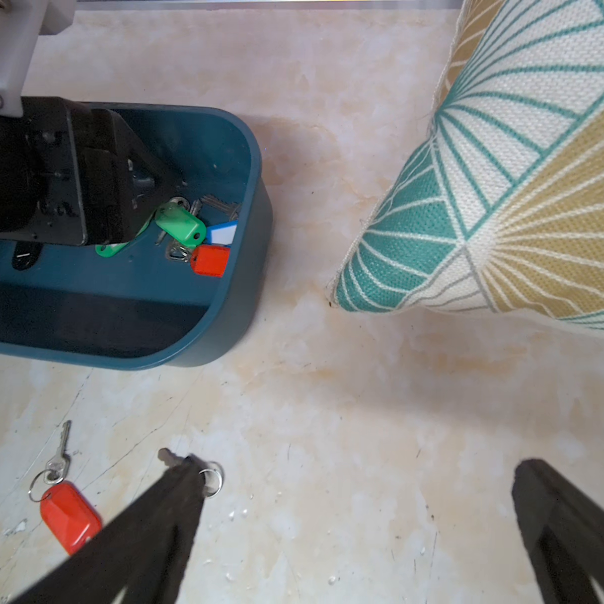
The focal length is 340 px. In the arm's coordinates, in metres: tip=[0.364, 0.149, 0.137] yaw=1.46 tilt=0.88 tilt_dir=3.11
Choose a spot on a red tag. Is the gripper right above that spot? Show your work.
Red tag: at (70, 517)
Spot straight below the gripper: (372, 472)
Error right in the picture ~ -0.189 m
Error up in the picture ~ -0.027 m
Picture right, in the arm's axes = (cos(yaw), sin(yaw)) = (cos(1.46), sin(1.46)) = (0.111, 0.994)
Picture up, in the arm's axes = (-sin(yaw), cos(yaw)) = (-0.994, 0.111)
Move = error right * picture right + error up * picture up = -0.189 * (0.111, 0.994) + (-0.027) * (-0.994, 0.111) = (0.006, -0.191) m
New position = tip + move = (0.364, 0.149) + (0.006, -0.191) = (0.370, -0.042) m
Length of the move = sqrt(0.006**2 + (-0.191)**2) = 0.191 m
Lined up (within 0.02 m)? 0.191 >= 0.02, so no
